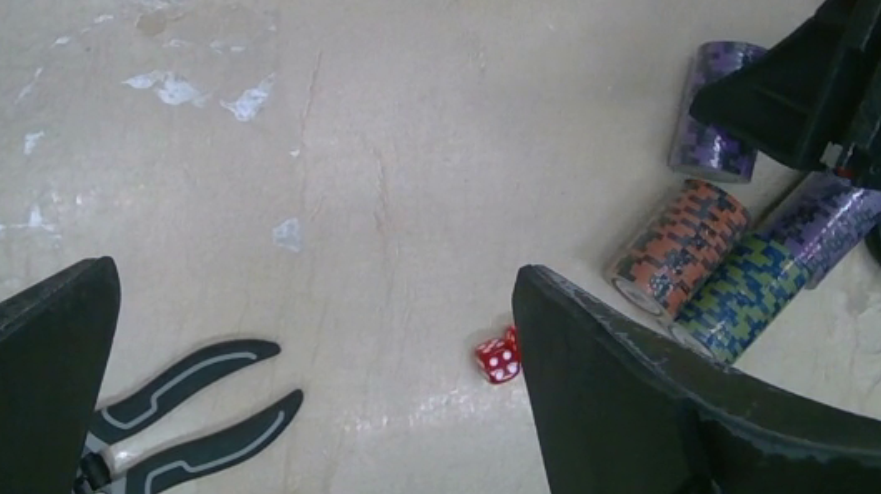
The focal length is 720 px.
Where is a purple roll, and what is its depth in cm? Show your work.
Position in the image: (825, 218)
Endpoints: (796, 187), (855, 245)
Apparent size = √((855 - 796)² + (245 - 187)²) = 83 px
Physical size ≈ 4.1 cm
Distance = focal length · physical size / apparent size = 720 · 4.1 / 83 = 35.6 cm
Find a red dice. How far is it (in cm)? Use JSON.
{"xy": [495, 353], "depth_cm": 37.1}
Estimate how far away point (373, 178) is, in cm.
37.4
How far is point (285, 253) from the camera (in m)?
0.367
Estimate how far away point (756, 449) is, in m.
0.061
